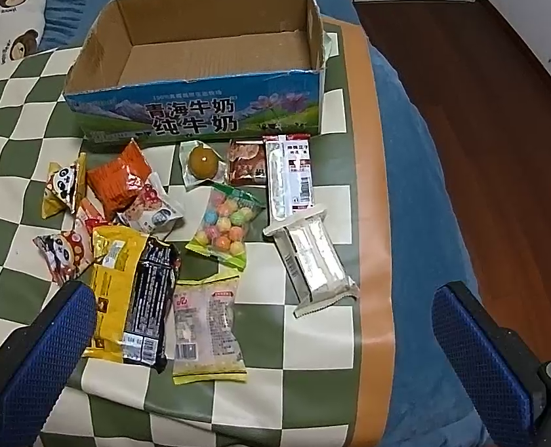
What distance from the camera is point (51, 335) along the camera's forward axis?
0.097 meters

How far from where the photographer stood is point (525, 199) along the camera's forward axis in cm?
136.4

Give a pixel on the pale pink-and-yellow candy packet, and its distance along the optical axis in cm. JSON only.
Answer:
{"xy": [209, 330], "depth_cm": 42.6}

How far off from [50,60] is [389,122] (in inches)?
23.82

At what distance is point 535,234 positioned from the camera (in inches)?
50.88

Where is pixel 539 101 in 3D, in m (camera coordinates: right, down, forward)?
(1.300, -0.546, 1.611)

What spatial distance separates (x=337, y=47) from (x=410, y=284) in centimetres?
36.5

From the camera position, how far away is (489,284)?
3.996 feet

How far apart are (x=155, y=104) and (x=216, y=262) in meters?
0.201

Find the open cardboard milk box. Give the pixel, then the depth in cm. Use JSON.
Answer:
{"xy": [201, 64], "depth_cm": 60.1}

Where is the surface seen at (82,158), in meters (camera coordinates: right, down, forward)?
(-0.254, -0.079, 0.487)

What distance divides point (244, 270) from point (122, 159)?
21.4cm

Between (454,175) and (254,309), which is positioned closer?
(254,309)

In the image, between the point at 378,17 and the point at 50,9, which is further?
the point at 378,17

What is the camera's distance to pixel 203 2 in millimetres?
566

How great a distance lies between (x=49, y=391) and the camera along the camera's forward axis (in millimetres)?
92

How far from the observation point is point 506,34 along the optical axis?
1.842 meters

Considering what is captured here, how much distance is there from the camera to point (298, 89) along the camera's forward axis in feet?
1.450

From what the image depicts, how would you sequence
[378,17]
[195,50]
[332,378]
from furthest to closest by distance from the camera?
[378,17] → [195,50] → [332,378]
